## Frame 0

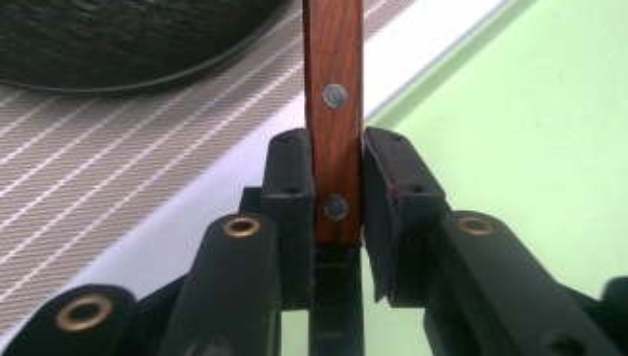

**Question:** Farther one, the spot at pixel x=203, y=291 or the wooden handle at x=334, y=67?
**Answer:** the wooden handle at x=334, y=67

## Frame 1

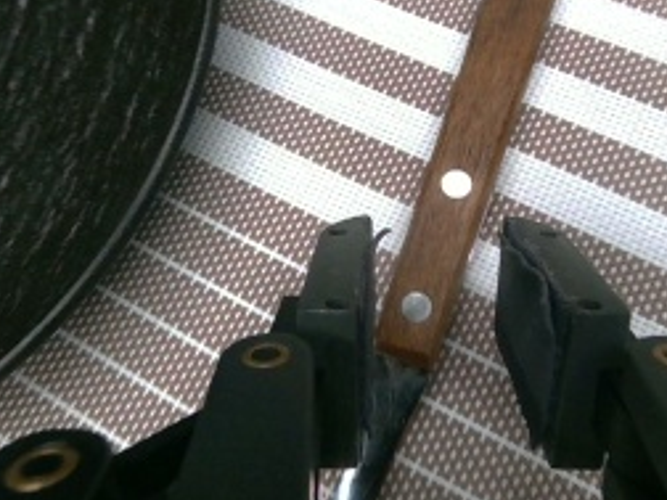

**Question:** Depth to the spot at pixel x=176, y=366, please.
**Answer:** 0.129 meters

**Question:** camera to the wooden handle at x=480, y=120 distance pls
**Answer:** 0.123 meters

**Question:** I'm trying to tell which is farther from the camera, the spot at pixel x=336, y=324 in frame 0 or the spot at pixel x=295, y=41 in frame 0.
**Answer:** the spot at pixel x=295, y=41 in frame 0

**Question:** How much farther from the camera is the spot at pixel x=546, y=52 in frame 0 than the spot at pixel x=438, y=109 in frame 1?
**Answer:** 0.104 meters

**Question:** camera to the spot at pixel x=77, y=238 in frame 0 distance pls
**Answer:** 0.177 meters

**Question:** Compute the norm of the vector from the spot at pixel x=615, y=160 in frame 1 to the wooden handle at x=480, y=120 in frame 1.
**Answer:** 0.032 meters

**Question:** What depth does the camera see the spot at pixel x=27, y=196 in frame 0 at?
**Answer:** 0.181 meters

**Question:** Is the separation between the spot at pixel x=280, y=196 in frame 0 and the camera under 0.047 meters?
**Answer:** no

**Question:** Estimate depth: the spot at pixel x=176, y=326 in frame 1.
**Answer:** 0.131 meters

